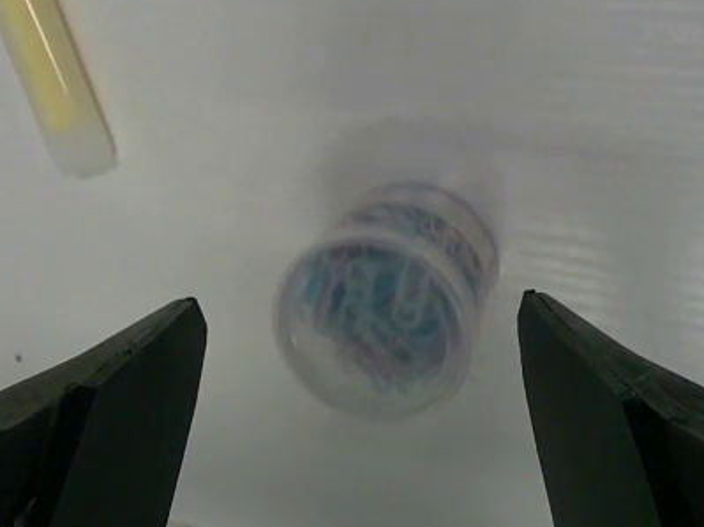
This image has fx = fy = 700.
farther target (the point at (441, 485), the tin at (385, 296)): point at (441, 485)
farther-by the point at (87, 7) vs the point at (422, 335) (inches): 1.8
farther item, the point at (80, 520) vs the point at (685, 311): point at (685, 311)
the point at (258, 356) camera depth (inches): 11.0
true distance the point at (441, 485) to the tin at (385, 296) (inches): 4.2
the point at (623, 409) camera depth (inches): 3.4
